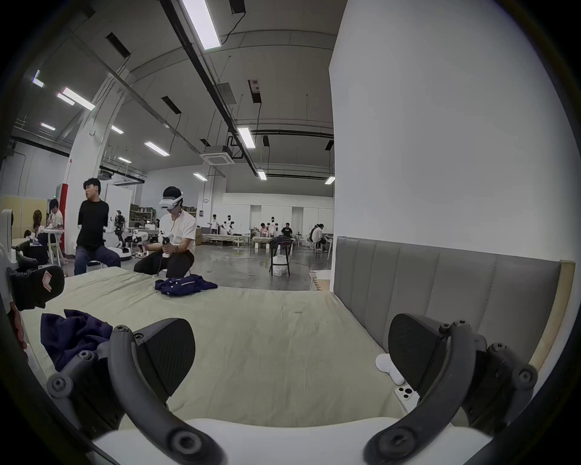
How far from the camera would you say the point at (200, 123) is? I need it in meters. 5.548 m
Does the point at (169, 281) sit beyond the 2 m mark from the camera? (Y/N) N
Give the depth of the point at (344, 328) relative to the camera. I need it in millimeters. 643 mm
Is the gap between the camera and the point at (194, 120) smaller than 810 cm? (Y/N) Y
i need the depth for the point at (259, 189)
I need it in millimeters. 8269 mm
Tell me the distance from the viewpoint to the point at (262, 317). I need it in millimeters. 727 mm
